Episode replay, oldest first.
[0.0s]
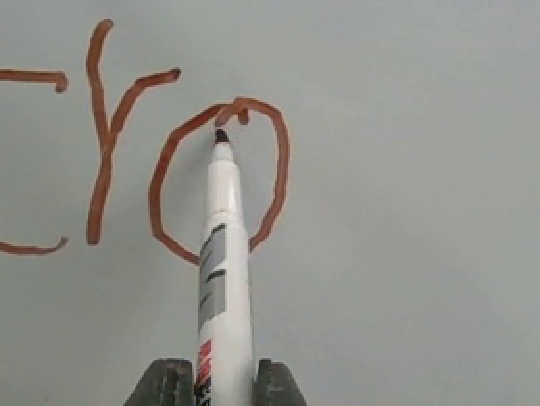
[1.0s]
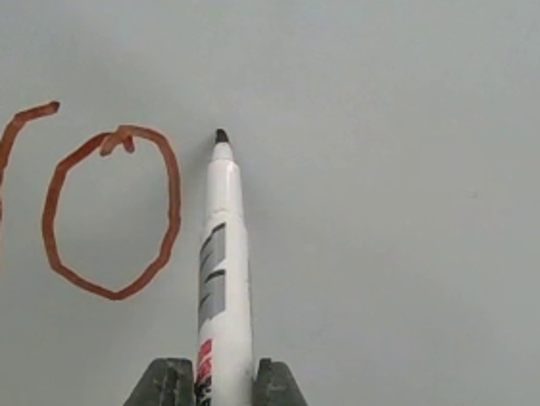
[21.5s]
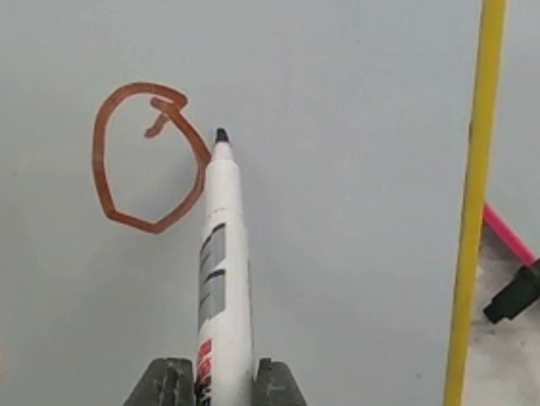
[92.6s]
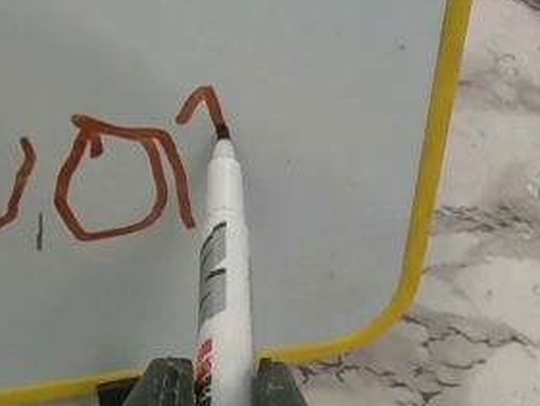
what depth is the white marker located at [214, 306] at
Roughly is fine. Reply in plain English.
Roughly 15 cm from the viewpoint.
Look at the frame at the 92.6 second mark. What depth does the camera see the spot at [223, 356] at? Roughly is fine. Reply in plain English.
It's about 14 cm away.
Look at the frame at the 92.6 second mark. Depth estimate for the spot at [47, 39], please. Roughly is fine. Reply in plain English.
The spot at [47, 39] sits about 18 cm away.
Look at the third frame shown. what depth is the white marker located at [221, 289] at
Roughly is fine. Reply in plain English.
About 15 cm.
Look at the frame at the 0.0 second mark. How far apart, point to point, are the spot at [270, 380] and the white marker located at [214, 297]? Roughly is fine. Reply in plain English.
Estimated: 3 cm.
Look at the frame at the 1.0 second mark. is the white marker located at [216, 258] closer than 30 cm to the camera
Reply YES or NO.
YES
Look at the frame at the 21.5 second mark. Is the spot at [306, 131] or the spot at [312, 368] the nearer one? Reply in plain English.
The spot at [306, 131] is closer.
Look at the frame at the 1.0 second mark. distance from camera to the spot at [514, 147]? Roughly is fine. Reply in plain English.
22 cm, roughly.
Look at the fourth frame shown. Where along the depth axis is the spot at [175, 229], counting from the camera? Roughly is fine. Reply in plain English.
About 21 cm from the camera.
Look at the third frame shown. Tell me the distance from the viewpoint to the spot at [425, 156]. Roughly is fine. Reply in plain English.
Its depth is about 21 cm.
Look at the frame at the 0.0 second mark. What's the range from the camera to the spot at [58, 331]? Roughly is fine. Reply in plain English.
Its depth is about 23 cm.
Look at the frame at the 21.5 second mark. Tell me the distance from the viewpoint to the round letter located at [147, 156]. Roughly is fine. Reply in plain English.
20 cm from the camera.
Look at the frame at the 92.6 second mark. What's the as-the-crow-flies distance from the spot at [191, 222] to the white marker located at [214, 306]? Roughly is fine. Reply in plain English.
Roughly 6 cm.
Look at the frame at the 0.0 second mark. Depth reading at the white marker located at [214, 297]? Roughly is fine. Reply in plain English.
15 cm from the camera.
